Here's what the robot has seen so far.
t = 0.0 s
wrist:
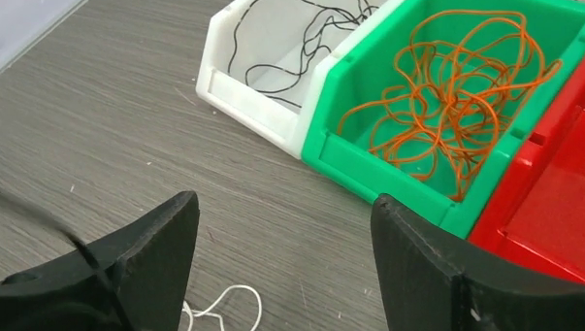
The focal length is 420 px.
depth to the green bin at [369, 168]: 27 cm
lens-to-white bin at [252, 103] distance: 32 cm
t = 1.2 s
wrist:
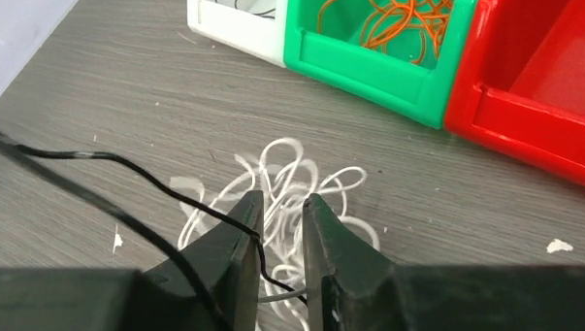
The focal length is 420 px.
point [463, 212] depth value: 22 cm
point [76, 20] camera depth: 52 cm
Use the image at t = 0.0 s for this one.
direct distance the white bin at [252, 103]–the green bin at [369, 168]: 11 cm
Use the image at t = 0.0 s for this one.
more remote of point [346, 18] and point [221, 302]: point [346, 18]
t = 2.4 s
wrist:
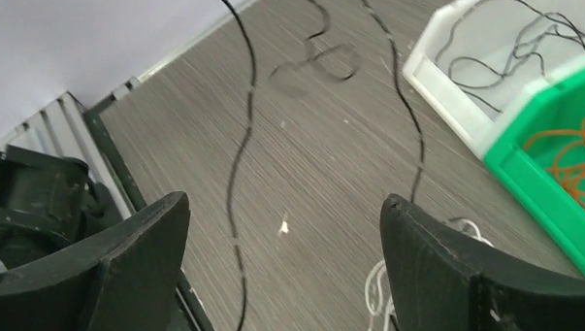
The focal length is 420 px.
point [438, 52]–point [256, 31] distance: 26 cm
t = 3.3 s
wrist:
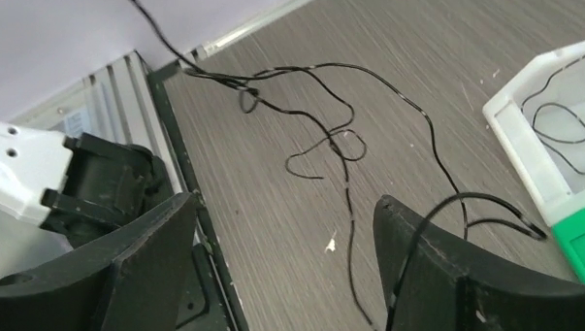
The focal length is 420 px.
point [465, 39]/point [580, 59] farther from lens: point [465, 39]
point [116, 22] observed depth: 58 cm
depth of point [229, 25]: 65 cm
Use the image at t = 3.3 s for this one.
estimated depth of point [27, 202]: 29 cm
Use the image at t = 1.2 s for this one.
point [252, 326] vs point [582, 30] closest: point [252, 326]
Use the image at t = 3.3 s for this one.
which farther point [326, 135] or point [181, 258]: point [326, 135]
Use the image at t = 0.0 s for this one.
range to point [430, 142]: 31 cm
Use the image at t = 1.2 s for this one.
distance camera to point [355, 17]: 30 cm
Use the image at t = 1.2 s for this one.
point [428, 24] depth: 28 cm
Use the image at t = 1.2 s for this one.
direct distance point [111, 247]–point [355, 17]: 25 cm
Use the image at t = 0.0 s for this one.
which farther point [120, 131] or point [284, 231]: point [120, 131]
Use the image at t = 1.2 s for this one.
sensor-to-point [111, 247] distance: 31 cm
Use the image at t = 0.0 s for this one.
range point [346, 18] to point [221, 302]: 28 cm
